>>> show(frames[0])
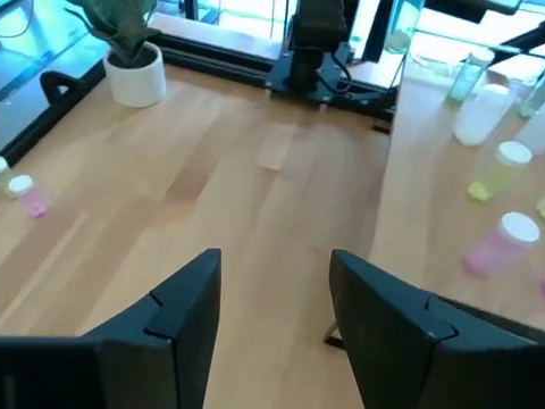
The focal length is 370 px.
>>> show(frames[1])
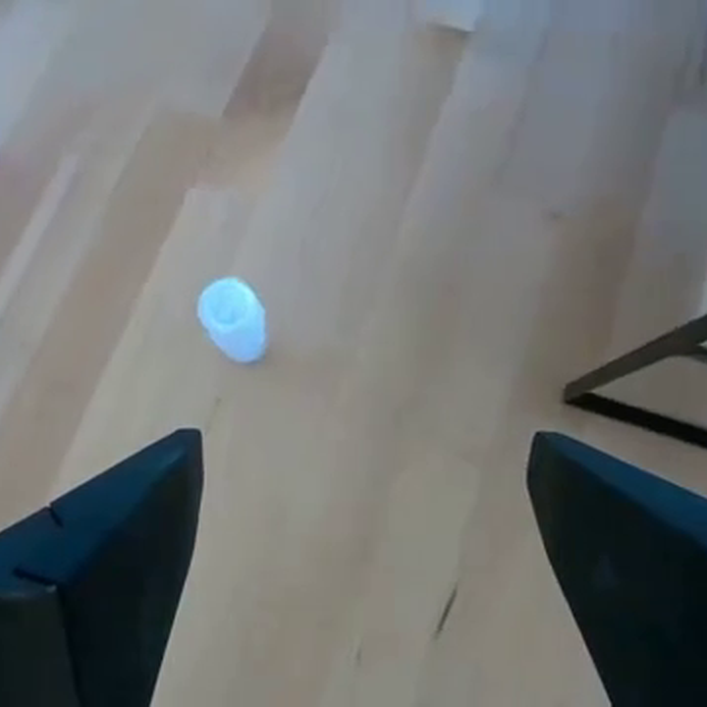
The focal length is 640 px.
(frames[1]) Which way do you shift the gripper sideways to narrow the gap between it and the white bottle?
left
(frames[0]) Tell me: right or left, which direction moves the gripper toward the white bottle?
right
